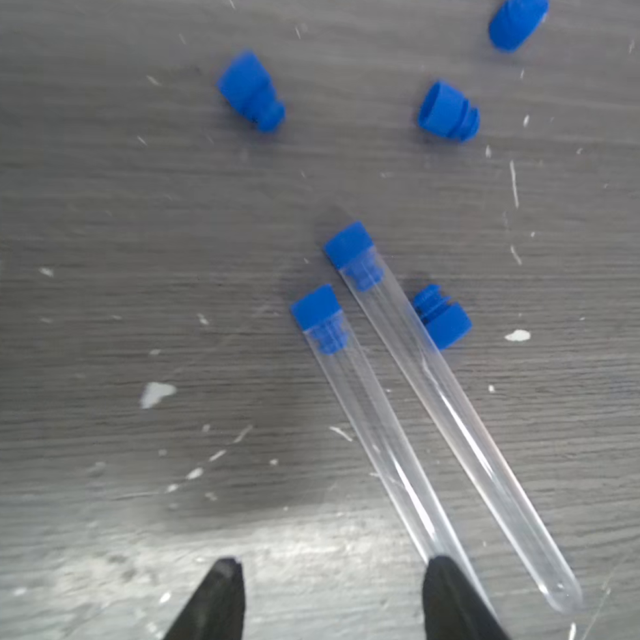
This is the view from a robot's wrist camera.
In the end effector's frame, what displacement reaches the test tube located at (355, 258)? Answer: Right by 1.2 centimeters, up by 4.4 centimeters, forward by 8.0 centimeters.
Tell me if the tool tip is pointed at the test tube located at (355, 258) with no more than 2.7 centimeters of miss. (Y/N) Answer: N.
